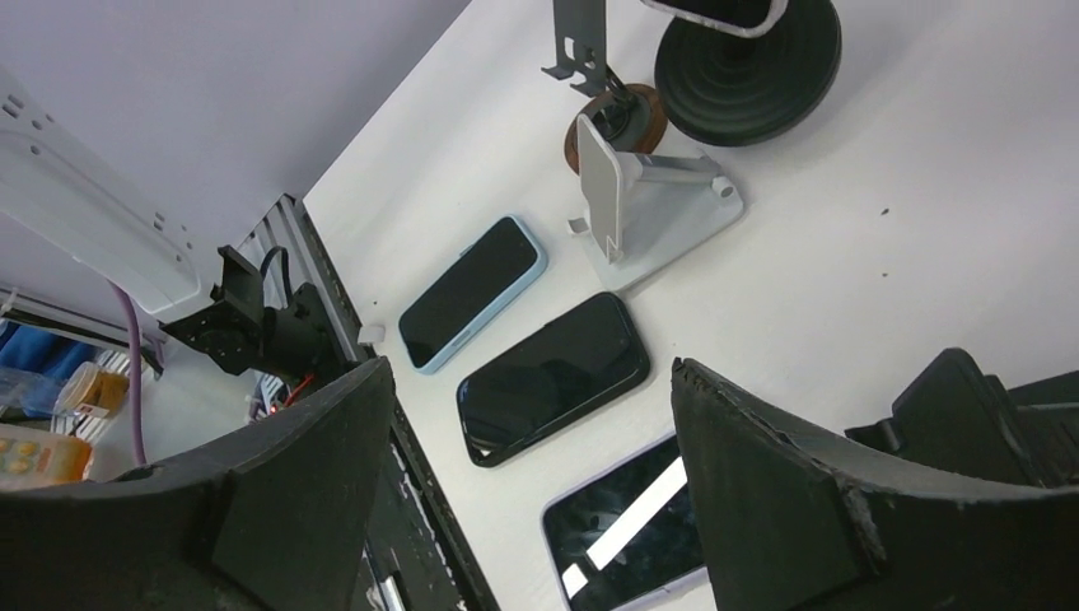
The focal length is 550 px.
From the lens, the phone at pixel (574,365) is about 38.5 centimeters away.
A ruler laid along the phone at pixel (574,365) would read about 15.0 centimeters.
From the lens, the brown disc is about 43.6 centimeters away.
